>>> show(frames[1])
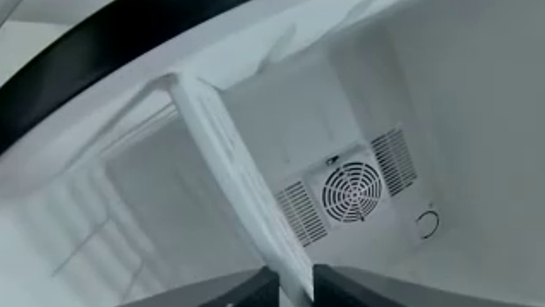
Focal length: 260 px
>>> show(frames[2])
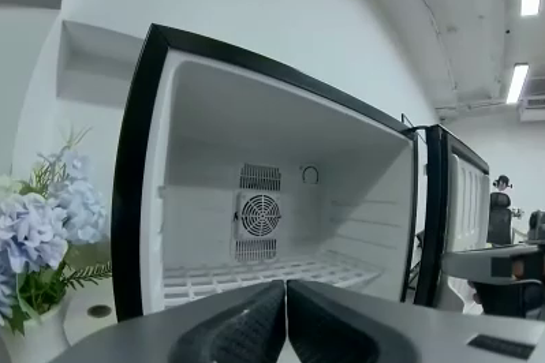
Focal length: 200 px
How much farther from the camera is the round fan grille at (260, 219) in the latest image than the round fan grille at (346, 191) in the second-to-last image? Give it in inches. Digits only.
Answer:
3
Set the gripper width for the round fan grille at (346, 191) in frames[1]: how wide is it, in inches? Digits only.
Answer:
3
